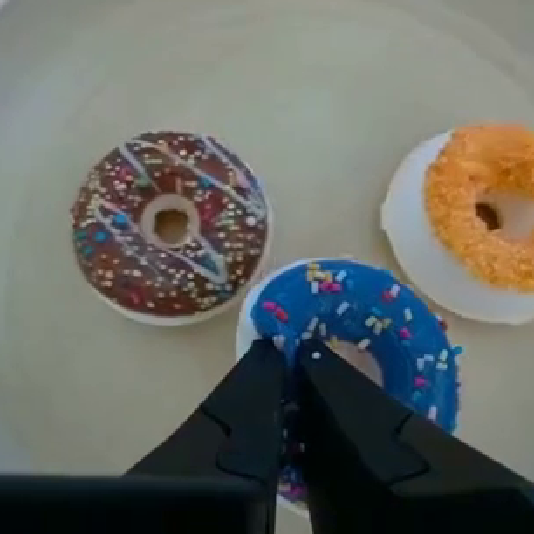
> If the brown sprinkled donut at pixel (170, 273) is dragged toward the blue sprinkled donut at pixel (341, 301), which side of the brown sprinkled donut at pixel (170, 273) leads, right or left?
right
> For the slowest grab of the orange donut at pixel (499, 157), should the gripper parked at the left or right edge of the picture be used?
left
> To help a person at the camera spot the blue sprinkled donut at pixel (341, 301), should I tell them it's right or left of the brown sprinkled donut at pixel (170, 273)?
right
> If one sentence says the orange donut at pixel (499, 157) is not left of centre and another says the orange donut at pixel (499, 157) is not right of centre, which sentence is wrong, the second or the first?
the second
